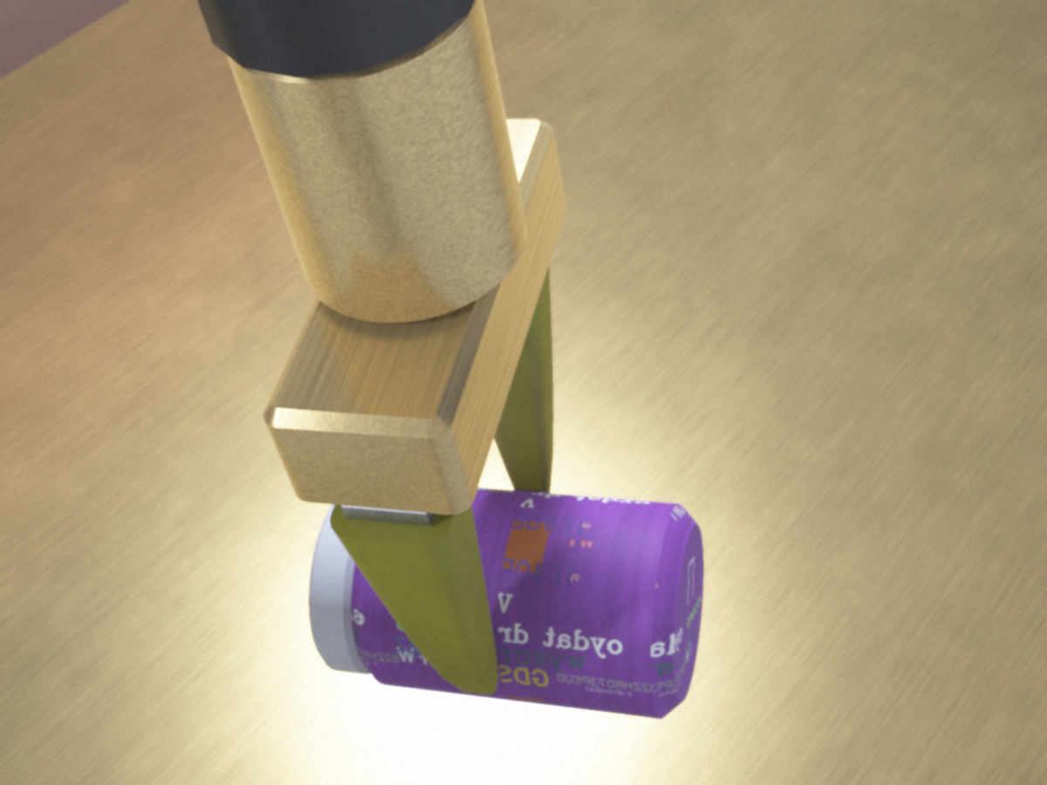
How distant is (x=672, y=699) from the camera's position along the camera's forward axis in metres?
0.456

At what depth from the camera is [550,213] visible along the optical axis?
41.3 centimetres

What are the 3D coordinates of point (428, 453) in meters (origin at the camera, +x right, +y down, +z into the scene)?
(-0.022, 0.014, 0.341)

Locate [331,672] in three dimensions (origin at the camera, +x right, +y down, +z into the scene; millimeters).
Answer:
(-82, 120, 625)

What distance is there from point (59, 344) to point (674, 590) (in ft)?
1.384

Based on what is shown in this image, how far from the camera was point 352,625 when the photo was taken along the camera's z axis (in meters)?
0.473

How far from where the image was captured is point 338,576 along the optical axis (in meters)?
0.470

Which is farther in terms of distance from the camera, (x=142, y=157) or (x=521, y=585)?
(x=142, y=157)

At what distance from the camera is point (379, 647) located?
46.7cm

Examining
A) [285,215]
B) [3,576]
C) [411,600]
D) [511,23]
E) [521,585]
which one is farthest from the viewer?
[511,23]

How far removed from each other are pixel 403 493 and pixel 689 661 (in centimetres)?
16.1

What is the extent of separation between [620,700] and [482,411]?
0.135 m

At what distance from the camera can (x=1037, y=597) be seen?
64.9 centimetres

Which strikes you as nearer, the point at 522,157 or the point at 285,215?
the point at 285,215

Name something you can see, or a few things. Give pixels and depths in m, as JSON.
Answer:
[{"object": "jar", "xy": [553, 604], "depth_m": 0.448}]

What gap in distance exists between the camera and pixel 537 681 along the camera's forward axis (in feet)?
1.500

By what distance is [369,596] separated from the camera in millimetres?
464

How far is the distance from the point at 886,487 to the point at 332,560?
0.318m
